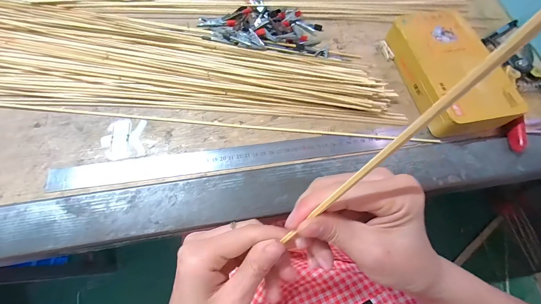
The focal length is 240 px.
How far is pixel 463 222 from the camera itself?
37.89 inches

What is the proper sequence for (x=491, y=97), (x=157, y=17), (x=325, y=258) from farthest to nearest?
(x=157, y=17)
(x=491, y=97)
(x=325, y=258)

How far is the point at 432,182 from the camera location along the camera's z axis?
298mm

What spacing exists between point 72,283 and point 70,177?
763 mm

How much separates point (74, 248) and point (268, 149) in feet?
0.769

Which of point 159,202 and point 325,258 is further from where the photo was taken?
point 159,202

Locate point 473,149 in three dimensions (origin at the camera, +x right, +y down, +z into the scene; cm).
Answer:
(26.4, -0.3, 31.6)

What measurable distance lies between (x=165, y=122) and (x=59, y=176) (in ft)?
0.440

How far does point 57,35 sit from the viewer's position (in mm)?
342

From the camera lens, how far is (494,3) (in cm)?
42.9

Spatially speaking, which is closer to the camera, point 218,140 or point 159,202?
point 159,202

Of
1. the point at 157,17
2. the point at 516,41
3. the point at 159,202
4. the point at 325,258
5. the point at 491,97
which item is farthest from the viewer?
the point at 157,17

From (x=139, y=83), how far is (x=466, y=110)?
44.0 cm

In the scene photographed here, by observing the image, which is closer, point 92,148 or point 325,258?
point 325,258

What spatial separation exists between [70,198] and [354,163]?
33.2cm

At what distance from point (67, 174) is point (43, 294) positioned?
0.836m

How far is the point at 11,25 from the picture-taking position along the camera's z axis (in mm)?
348

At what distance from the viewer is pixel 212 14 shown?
0.390 m

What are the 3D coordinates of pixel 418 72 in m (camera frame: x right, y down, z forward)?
(0.197, -0.105, 0.323)

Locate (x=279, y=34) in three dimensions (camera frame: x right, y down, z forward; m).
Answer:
(0.013, -0.176, 0.366)

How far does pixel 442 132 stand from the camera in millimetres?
304

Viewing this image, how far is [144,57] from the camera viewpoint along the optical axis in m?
0.335

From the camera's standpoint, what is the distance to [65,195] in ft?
0.905
